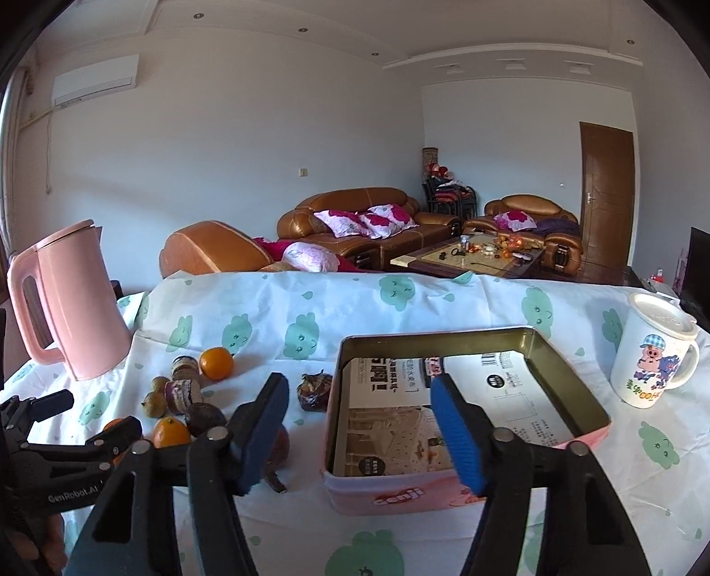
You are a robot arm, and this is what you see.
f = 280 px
- Let me know the depth of the surface at (562, 374).
a: 1.5 metres
b: 0.2 metres
c: 0.8 metres
d: 0.4 metres
- b
- Which of the two, the surface at (342, 229) or the surface at (539, 213), is further from the camera?
a: the surface at (342, 229)
b: the surface at (539, 213)
- b
- What's the depth to the surface at (531, 207)?
a: 4.7 metres
b: 2.1 metres
c: 3.1 metres
- c
- closer one? the surface at (535, 206) / the surface at (474, 457)
a: the surface at (535, 206)
b: the surface at (474, 457)
- b
- How far back from the lens is the surface at (534, 104)?
a: 4.7 metres
b: 2.8 metres
- b
